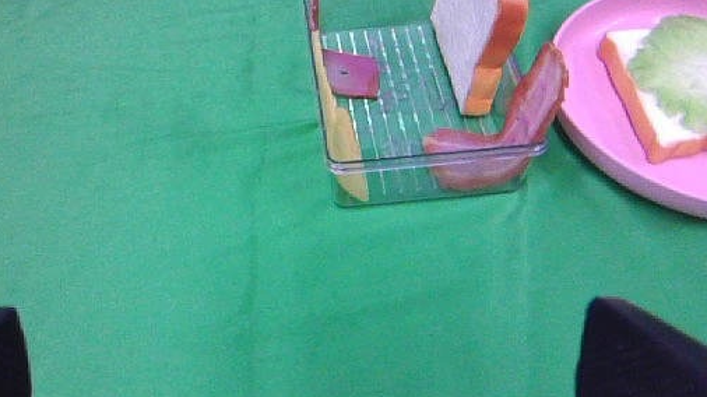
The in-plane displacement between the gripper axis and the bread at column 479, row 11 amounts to 121 mm to the right and 8 mm up.
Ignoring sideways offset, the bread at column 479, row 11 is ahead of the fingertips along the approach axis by 353 mm.
